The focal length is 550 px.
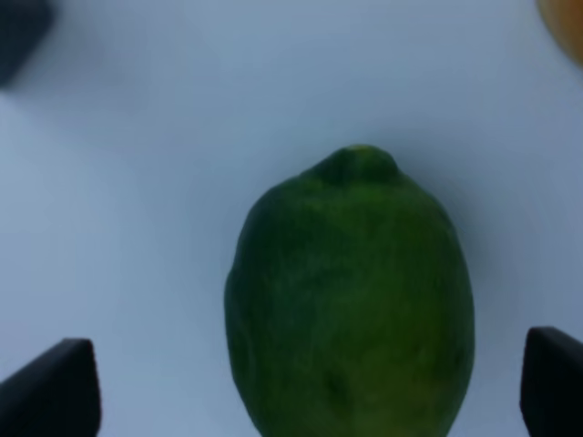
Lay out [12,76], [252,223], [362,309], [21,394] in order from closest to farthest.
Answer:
1. [21,394]
2. [362,309]
3. [252,223]
4. [12,76]

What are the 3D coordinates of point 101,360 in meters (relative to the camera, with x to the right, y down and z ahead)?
(-0.064, 0.047, 0.188)

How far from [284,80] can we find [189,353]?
0.094 metres

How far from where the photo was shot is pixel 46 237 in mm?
179

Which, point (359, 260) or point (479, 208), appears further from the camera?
point (479, 208)

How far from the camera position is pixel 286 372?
0.417ft

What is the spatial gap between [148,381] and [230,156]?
3.24 inches

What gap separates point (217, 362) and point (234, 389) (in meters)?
0.011

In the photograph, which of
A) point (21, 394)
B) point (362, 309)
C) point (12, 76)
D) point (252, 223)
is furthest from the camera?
point (12, 76)

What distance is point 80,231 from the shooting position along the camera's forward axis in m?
0.178

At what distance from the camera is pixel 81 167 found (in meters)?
0.173

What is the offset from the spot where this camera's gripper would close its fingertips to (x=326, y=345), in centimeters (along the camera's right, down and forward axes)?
(0.5, -0.2, 0.2)

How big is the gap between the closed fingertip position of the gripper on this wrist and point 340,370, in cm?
0.9

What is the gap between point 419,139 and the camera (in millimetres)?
168

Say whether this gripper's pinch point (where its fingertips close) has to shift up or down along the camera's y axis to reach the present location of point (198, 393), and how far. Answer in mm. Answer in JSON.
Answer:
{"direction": "down", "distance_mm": 29}

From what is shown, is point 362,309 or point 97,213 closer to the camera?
point 362,309

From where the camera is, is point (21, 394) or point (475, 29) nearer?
point (21, 394)

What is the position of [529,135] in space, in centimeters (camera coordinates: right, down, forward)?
(7.0, -2.5, 16.7)

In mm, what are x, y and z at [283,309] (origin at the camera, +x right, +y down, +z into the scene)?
(-2, 20, 126)

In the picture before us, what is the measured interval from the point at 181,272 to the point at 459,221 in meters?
0.089

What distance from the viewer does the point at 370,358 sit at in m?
0.122

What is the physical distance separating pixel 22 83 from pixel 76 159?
2.7 cm

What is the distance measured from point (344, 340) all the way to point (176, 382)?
0.089 m

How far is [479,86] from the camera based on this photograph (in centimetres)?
16.4

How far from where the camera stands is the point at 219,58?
165 mm

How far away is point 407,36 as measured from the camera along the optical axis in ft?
0.532

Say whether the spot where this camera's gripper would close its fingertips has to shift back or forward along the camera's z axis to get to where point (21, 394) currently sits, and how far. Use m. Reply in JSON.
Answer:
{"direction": "back", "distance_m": 0.024}
